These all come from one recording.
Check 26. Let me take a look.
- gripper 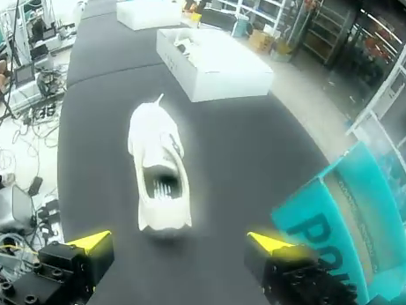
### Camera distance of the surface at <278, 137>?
around 19.7in

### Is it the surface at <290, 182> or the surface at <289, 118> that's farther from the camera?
the surface at <289, 118>

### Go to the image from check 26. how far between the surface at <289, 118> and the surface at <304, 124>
around 65.6in

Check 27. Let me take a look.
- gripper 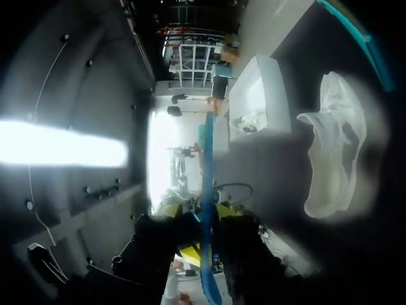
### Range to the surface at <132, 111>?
around 166.0in

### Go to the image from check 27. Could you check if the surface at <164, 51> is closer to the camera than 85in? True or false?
false

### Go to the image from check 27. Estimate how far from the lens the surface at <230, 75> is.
around 123.1in

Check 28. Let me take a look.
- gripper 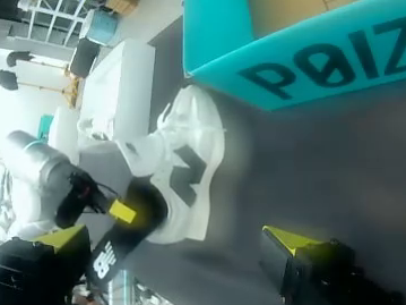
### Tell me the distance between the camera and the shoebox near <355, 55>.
around 6.8in

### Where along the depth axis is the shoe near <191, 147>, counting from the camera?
around 15.3in

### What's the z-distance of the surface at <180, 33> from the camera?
around 21.4in

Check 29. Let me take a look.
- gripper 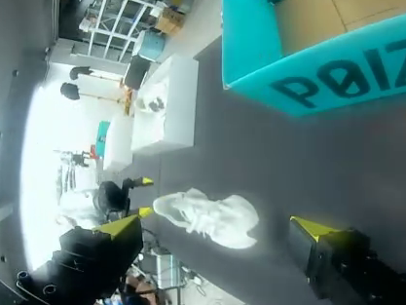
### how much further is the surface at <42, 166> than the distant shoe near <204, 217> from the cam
around 126.8in

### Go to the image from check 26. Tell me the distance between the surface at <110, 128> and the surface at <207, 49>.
around 19.6in

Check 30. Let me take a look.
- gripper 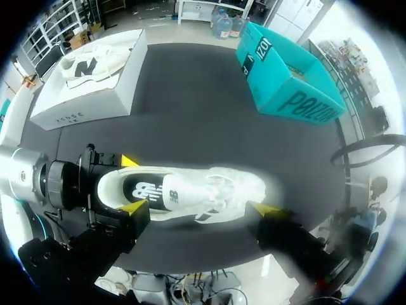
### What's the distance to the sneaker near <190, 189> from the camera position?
around 7.0in

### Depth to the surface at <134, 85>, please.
around 11.5in

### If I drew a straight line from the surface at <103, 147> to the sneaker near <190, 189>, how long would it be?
around 9.2in

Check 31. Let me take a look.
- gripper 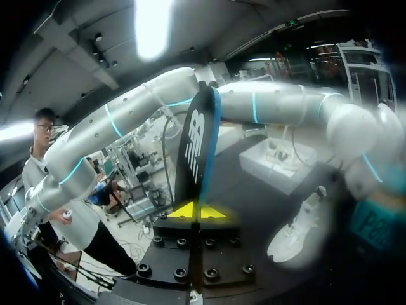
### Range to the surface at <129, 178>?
around 76.7in

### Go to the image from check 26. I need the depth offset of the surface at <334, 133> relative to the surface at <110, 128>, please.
around 64.1in

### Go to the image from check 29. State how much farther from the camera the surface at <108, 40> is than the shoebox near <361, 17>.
around 138.9in

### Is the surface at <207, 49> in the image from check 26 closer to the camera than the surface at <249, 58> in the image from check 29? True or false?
false

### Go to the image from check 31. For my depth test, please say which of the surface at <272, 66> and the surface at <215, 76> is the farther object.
the surface at <215, 76>

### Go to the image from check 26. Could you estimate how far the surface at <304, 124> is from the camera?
around 76.7in

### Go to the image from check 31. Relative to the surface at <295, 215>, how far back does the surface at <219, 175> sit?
around 18.5in

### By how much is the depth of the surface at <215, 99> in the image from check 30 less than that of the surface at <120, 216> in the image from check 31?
68.3in

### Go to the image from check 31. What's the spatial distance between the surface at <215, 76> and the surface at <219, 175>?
around 193.3in

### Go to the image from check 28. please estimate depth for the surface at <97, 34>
around 122.4in

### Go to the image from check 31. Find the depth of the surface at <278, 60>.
around 87.9in

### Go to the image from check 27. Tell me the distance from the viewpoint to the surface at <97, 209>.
around 82.5in

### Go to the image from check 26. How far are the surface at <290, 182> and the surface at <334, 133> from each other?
around 89.4in

